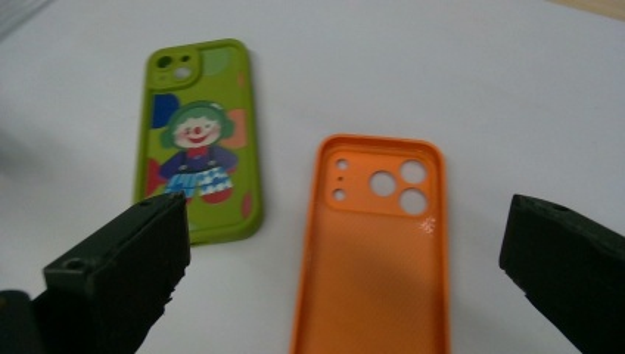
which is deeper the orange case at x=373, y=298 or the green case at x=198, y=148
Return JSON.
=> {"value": "green case"}
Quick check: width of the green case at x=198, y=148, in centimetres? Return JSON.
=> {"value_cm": 7.4}
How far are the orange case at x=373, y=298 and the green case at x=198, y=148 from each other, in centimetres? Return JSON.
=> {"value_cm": 13.5}
